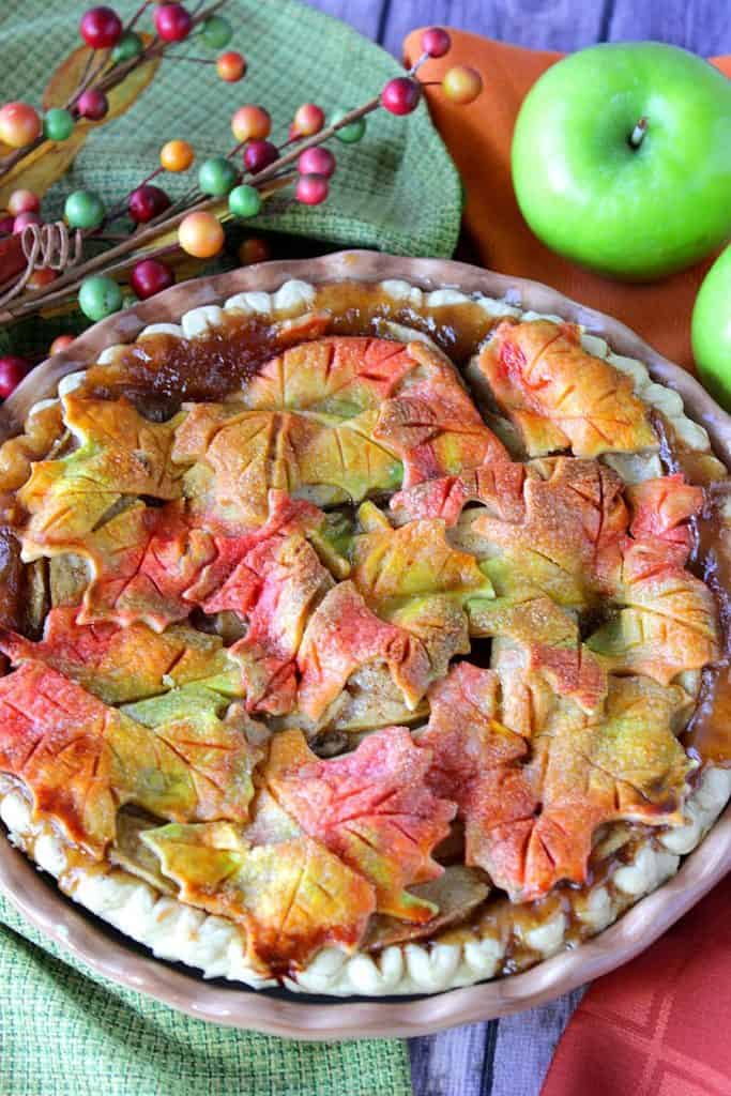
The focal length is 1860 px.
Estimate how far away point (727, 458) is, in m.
0.631
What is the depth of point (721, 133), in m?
0.667
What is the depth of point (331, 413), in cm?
61.2
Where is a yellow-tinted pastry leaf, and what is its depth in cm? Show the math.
Position in the image: (269, 891)
Endpoints: (143, 837), (363, 931)
Span in pixels = sqrt((363 - 143)^2 + (931 - 837)^2) = 239 px
Physical span ≈ 6.8 cm
Depth = focal length * physical span / span in pixels = 1860 * 6.8 / 239 = 52.9 cm
